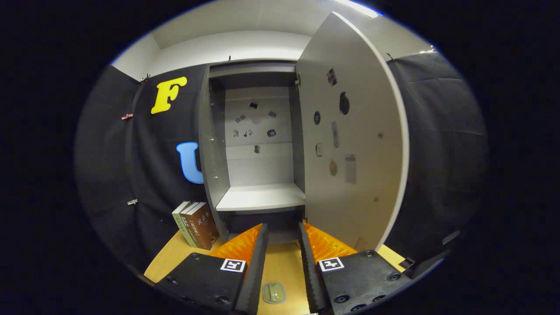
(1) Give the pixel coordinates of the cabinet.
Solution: (258, 144)
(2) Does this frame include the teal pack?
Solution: no
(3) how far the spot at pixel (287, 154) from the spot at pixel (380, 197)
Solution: 58.8 cm
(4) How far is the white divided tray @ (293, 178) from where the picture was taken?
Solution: not in frame
